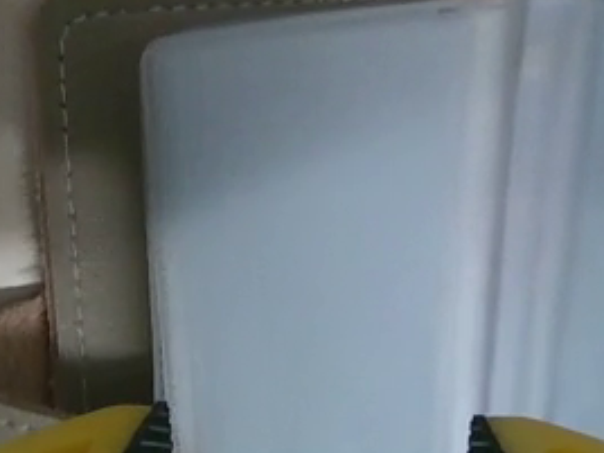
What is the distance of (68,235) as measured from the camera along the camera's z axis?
0.115 metres

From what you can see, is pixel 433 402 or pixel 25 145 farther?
pixel 433 402

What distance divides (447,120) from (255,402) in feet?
0.165

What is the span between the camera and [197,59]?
4.34 inches

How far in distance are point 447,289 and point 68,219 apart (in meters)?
0.062

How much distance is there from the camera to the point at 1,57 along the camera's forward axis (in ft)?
0.347

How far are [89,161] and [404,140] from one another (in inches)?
1.79

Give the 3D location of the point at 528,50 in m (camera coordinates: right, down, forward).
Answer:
(0.035, -0.028, 0.136)

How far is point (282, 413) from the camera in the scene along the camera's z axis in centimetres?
13.6

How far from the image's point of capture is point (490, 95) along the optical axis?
0.444ft

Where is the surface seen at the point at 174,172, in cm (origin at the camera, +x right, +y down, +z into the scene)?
(-1.6, -0.7, 11.3)

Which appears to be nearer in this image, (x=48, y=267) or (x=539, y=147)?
(x=48, y=267)

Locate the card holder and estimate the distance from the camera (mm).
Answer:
(487, 192), 141 mm

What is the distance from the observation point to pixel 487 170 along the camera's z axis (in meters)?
0.140

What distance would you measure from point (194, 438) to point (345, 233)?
3.6 centimetres

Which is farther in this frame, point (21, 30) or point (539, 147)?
point (539, 147)

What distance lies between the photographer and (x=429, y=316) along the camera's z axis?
0.474 feet

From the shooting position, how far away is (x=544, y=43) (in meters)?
0.137
